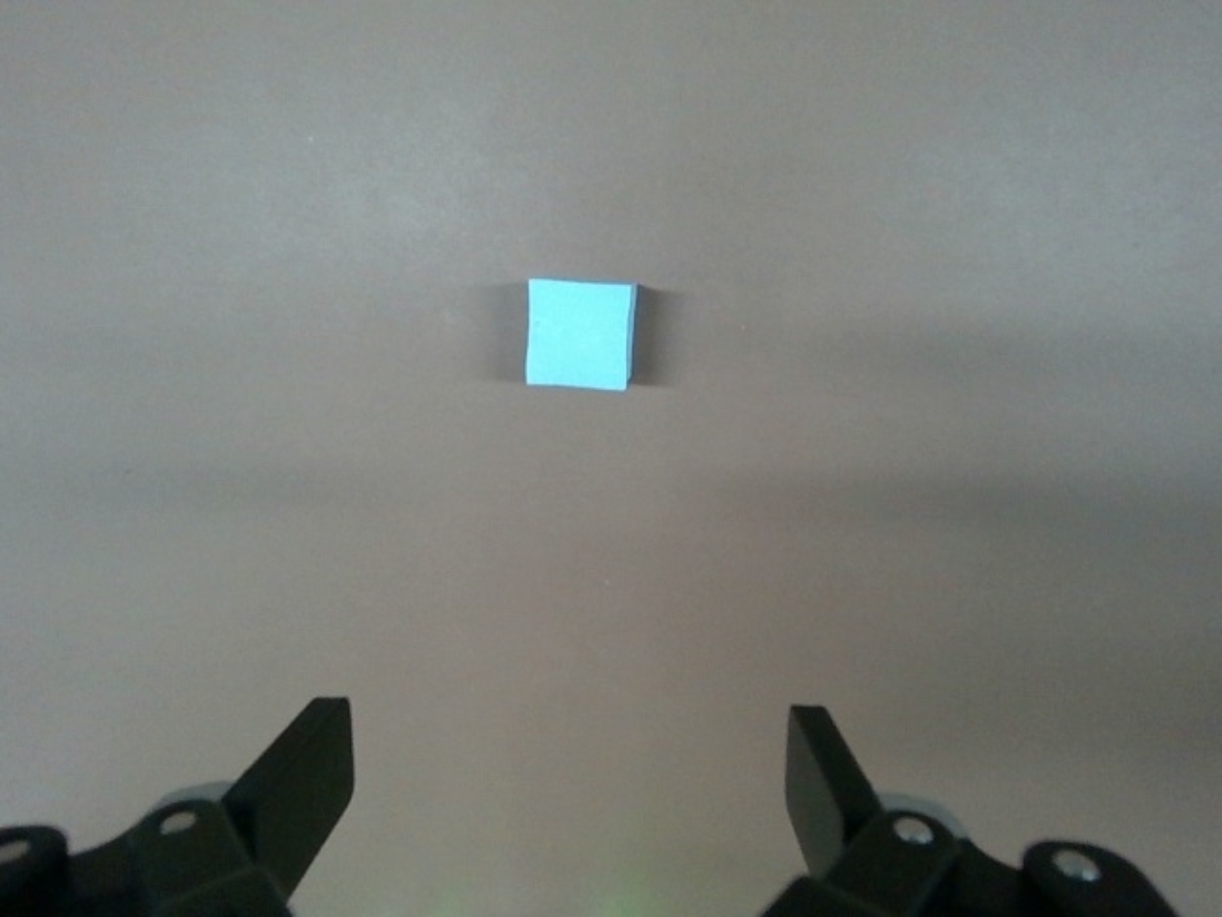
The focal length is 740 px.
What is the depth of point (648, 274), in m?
0.47
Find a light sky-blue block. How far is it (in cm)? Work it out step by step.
Pixel: (579, 339)
Edge pixels: (576, 385), (583, 282)
Size in pixels = √((583 - 576)² + (385 - 282)²) = 103 px
Real size ≈ 5.8 cm
Distance from the camera = focal length · real size / size in pixels = 740 · 5.8 / 103 = 41.7 cm
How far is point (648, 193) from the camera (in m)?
0.46
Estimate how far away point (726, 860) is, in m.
0.58
